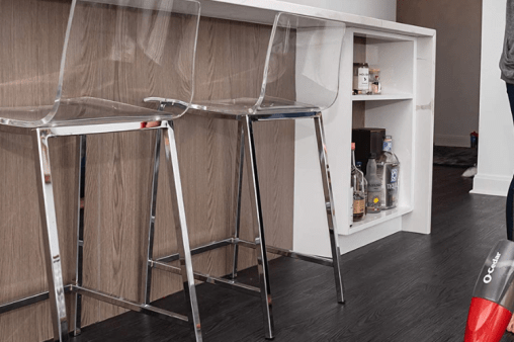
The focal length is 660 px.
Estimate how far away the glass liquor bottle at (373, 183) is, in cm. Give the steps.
Edge pixels: (374, 153), (374, 213)
Real span ≈ 23.7 cm
Span in pixels = 213 - 153 = 60 px
Depth = focal length * real span / span in pixels = 660 * 23.7 / 60 = 260.7 cm
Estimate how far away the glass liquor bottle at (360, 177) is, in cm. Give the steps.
Edge pixels: (355, 143), (354, 221)
Real span ≈ 29.1 cm
Span in pixels = sqrt((355 - 354)^2 + (221 - 143)^2) = 78 px
Depth = focal length * real span / span in pixels = 660 * 29.1 / 78 = 246.2 cm
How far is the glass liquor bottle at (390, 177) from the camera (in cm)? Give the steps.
Edge pixels: (389, 135), (390, 209)
Real span ≈ 29.7 cm
Span in pixels = sqrt((390 - 389)^2 + (209 - 135)^2) = 74 px
Depth = focal length * real span / span in pixels = 660 * 29.7 / 74 = 264.9 cm
